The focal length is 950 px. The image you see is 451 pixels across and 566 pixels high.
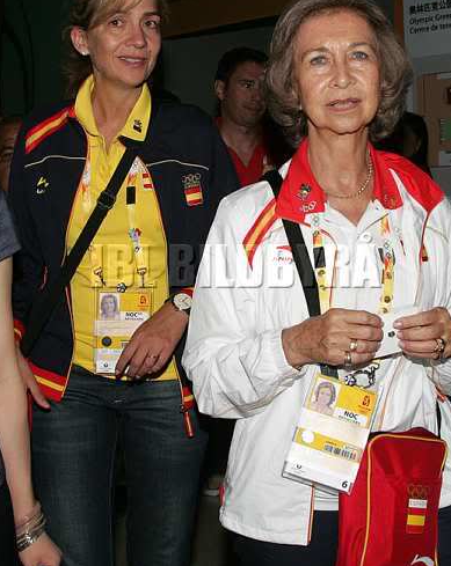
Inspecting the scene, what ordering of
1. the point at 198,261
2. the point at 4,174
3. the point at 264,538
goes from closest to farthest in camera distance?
the point at 264,538, the point at 198,261, the point at 4,174

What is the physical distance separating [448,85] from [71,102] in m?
3.30

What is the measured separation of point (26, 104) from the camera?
9.11m

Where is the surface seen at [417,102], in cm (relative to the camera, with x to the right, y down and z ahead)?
(115, -108, 568)

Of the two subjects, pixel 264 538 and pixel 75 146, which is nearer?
pixel 264 538

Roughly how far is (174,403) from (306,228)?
0.78 meters

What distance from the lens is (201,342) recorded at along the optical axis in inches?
82.5

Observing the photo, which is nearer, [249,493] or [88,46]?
[249,493]

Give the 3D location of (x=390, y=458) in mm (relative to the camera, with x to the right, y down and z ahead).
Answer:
(344, 368, 1996)

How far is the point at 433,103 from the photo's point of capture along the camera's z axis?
18.4 ft

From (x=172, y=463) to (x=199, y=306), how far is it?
2.28 feet

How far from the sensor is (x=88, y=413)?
263 cm

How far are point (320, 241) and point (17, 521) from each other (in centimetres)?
85

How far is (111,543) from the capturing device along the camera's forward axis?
278cm

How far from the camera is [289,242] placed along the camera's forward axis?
6.77 ft

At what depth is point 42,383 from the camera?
8.63ft

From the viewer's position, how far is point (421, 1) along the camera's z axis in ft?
18.4

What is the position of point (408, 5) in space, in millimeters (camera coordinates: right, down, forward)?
(1100, -1671, 5677)

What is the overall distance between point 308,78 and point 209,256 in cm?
50

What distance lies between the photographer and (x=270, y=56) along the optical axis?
2348 mm

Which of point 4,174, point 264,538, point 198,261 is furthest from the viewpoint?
point 4,174

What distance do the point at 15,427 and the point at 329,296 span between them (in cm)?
71
